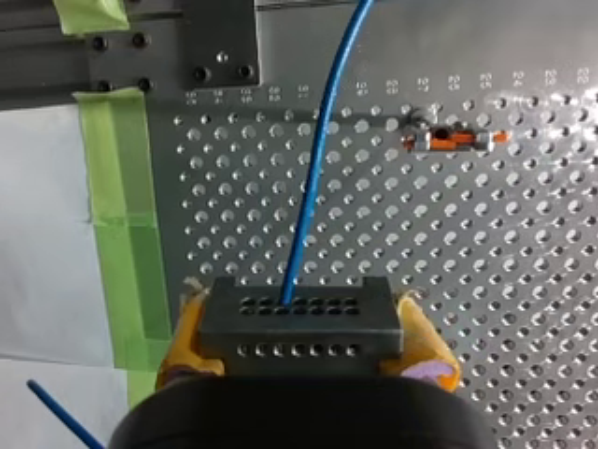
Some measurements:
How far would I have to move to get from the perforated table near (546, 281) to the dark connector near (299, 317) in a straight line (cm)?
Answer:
Looks like 32.8 cm.
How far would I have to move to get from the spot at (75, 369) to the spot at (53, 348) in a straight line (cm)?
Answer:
Looks like 2.5 cm.
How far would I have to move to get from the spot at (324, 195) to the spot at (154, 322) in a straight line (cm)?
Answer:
Looks like 16.8 cm.
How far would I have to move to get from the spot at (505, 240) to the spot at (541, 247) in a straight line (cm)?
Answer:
Looks like 2.4 cm.
